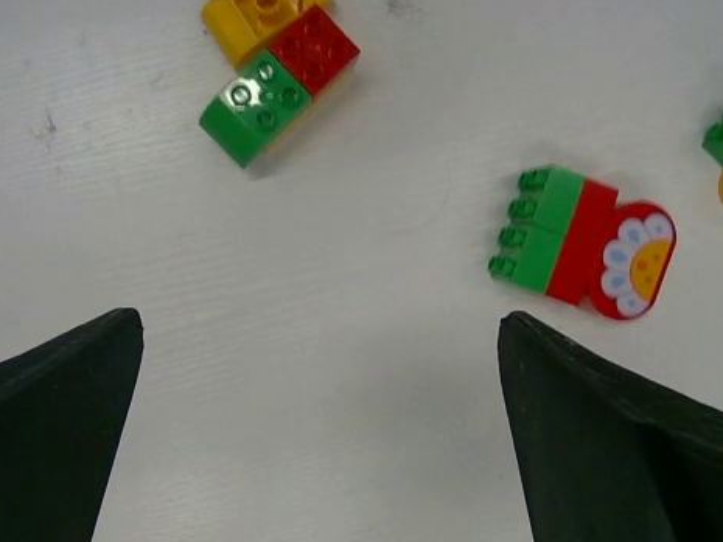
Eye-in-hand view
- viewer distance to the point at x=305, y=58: 27.7 cm
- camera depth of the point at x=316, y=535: 33.3 cm
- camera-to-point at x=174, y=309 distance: 31.5 cm
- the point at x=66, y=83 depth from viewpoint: 29.9 cm
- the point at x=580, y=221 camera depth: 30.6 cm
